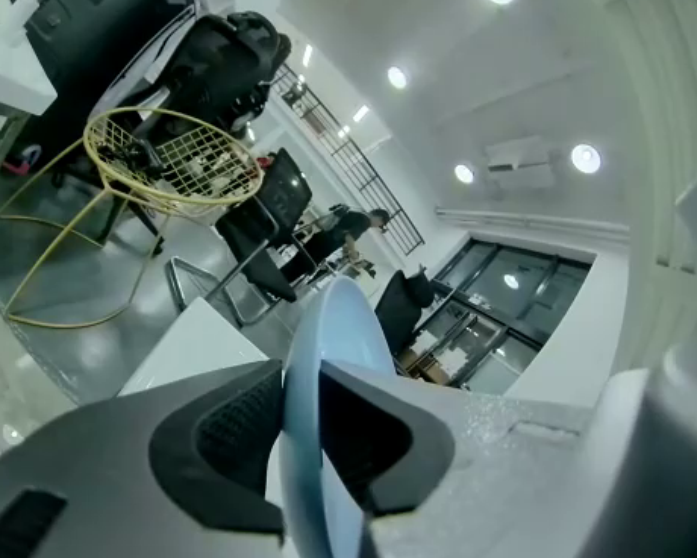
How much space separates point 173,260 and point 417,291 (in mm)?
1447

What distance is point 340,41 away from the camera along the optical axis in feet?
13.019

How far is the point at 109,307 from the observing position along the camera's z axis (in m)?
0.517

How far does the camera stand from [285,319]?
2.285m

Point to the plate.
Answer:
(302, 437)

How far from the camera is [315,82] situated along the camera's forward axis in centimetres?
456.8

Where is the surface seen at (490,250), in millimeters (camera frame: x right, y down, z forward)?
(3449, -593, 5350)

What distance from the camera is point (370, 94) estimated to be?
16.136 feet

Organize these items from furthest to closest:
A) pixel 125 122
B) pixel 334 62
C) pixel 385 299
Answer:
pixel 334 62 → pixel 385 299 → pixel 125 122

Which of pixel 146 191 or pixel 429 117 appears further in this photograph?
pixel 429 117

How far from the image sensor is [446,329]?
4831 mm

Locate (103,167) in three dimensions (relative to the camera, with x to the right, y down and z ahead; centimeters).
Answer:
(-47.5, -21.2, 25.8)

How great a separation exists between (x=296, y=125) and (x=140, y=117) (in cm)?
500.7

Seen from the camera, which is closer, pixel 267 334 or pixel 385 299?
pixel 385 299

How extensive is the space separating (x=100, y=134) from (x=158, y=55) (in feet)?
2.399

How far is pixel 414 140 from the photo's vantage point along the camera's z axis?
17.795 feet

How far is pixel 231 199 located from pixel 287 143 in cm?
521.3

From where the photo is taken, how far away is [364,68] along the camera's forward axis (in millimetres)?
4403
